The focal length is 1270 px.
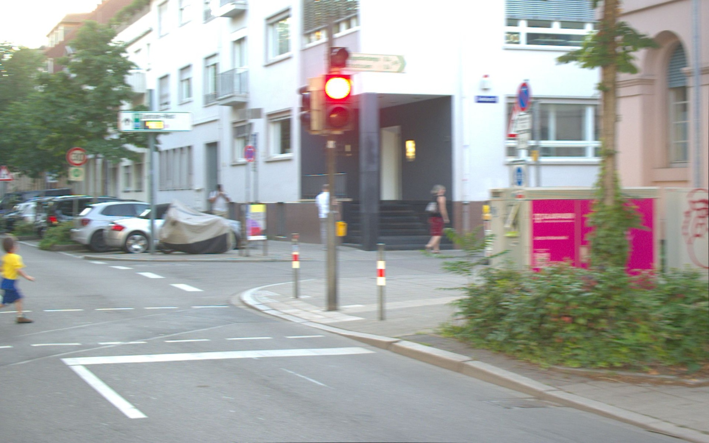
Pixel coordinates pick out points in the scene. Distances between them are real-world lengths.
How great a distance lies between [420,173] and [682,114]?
51.5 feet

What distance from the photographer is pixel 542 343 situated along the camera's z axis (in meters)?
11.5

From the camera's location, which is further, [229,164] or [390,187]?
[229,164]

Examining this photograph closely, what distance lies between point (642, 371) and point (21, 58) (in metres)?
64.2

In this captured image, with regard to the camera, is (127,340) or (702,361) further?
(127,340)

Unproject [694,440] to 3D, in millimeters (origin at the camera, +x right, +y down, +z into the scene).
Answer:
(2296, 1491, 8492)

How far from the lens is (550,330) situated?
1162 cm

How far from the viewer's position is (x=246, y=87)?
42.8 m

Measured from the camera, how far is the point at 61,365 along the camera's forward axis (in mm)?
12119

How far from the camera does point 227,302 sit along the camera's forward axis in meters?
18.7

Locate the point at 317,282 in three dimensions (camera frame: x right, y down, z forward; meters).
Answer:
(-0.61, 1.11, 21.75)

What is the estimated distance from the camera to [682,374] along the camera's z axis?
34.9 ft

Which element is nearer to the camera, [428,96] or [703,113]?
[703,113]

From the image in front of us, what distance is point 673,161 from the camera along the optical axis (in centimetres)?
2096

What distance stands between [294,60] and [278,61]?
6.03 ft

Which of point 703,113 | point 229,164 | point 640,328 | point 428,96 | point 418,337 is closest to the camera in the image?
point 640,328

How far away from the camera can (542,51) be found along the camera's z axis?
3397 centimetres

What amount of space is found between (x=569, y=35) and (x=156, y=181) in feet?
96.3

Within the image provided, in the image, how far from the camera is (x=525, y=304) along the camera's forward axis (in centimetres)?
1200

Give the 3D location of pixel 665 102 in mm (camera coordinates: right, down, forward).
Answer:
(5202, -1890, 21005)

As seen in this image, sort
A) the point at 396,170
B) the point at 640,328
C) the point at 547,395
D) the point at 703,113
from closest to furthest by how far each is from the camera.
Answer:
the point at 547,395 < the point at 640,328 < the point at 703,113 < the point at 396,170

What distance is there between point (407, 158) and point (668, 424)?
95.6 ft

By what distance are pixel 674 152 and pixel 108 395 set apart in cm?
1320
